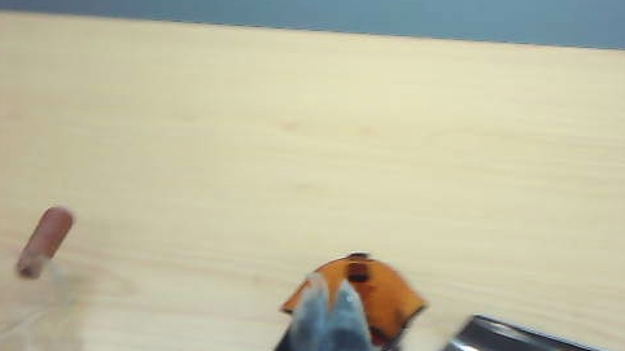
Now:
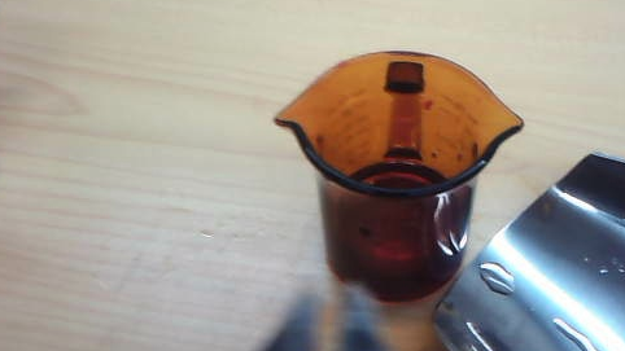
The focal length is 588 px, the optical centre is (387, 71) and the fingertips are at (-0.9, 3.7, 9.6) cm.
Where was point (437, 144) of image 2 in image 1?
[379, 317]
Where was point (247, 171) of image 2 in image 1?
[254, 334]
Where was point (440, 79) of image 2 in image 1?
[378, 274]
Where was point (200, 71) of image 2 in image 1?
[214, 256]
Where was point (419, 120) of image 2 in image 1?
[368, 302]
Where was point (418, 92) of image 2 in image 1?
[366, 282]
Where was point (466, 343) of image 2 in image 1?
out of view
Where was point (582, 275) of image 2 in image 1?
out of view
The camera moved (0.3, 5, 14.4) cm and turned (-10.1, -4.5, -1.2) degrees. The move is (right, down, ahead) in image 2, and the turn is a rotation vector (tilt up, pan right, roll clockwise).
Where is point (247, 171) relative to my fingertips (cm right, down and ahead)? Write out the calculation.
Match in image 1: (254, 334)
Lens distortion: small
Corrected for the turn = (254, 334) rotated by (10.1, 4.5, 1.2) degrees = (304, 213)
Disparity in x = 304 − 247 = 57 px
Pixels from centre = 304 − 387 = -83 px
Depth = (focal length × move right − pixels from centre × move ahead) / disparity = (588 × 0.3 − (-83) × 14.4) / 57 = (176.4 − (-1195.2)) / 57 = 1371.6 / 57 = 24.1 cm
Right of the camera = (x − centre x) × depth / focal length = (247 − 387) × 24.1 / 588 = -5.7 cm
Down from the camera = (y − centre y) × depth / focal length = (171 − 71) × 24.1 / 588 = 4.1 cm
Offset = (right, down, depth) − fingertips = (-5.7, 4.1, 24.1) − (-0.9, 3.7, 9.6) = (-4.8, 0.4, 14.5) cm
Between the fingers? no
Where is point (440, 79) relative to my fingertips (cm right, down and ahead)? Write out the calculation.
Match in image 1: (378, 274)
Lens distortion: small
Corrected for the turn = (378, 274) rotated by (10.1, 4.5, 1.2) degrees = (421, 164)
Disparity in y = 164 − 79 = 85 px
Pixels from centre = 164 − 71 = 93 px
Depth = (focal length × move down − pixels from centre × move ahead) / disparity = (588 × 5 − 93 × 14.4) / 85 = (2940 − 1339.2) / 85 = 1600.8 / 85 = 18.8 cm
Right of the camera = (x − centre x) × depth / focal length = (440 − 387) × 18.8 / 588 = 1.7 cm
Down from the camera = (y − centre y) × depth / focal length = (79 − 71) × 18.8 / 588 = 0.3 cm
Offset = (right, down, depth) − fingertips = (1.7, 0.3, 18.8) − (-0.9, 3.7, 9.6) = (2.6, -3.4, 9.2) cm
Between the fingers? no
